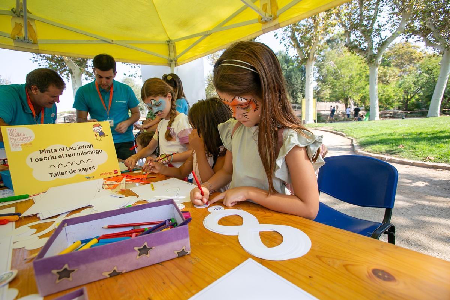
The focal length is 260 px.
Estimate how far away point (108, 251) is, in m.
0.472
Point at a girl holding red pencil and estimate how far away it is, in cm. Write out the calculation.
Position in the image: (261, 137)
Opposite edges: (241, 42), (279, 211)
Size in pixels = sqrt((279 - 241)**2 + (211 - 42)**2) = 173 px
Real size ~ 52.4 cm
Distance from the camera = focal length * real size / size in pixels = 260 * 52.4 / 173 = 78.8 cm
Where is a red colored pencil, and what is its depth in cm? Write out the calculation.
Position in the image: (132, 224)
Opposite edges: (103, 227), (161, 221)
Size in pixels = sqrt((161 - 103)**2 + (227 - 221)**2) = 58 px
Real size ~ 13.7 cm
Distance from the camera = focal length * real size / size in pixels = 260 * 13.7 / 58 = 61.4 cm
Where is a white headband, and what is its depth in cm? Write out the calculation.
Position in the image: (238, 65)
Opposite edges: (222, 60), (257, 72)
Size in pixels = sqrt((257 - 222)**2 + (72 - 60)**2) = 37 px
Real size ~ 11.1 cm
Distance from the camera = focal length * real size / size in pixels = 260 * 11.1 / 37 = 78.0 cm
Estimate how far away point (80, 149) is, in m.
1.157
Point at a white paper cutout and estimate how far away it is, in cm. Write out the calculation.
Position in the image: (252, 237)
Opposite edges: (205, 218), (308, 250)
Size in pixels = sqrt((308 - 205)**2 + (250 - 218)**2) = 108 px
Real size ~ 23.7 cm
Distance from the camera = focal length * real size / size in pixels = 260 * 23.7 / 108 = 57.1 cm
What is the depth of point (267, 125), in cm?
78.9
